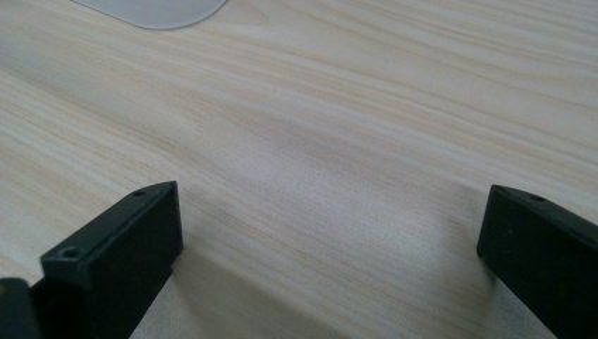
Input: How do pixel [229, 76] and pixel [470, 324] compare, which is closer to the camera?
Output: Pixel [470, 324]
Input: Tell me the distance from the viewpoint to pixel [305, 226].
Output: ~13.9 cm
Input: What's the difference between how far pixel [92, 71] is and how far pixel [254, 246] is from the camera?
Output: ~4.6 cm
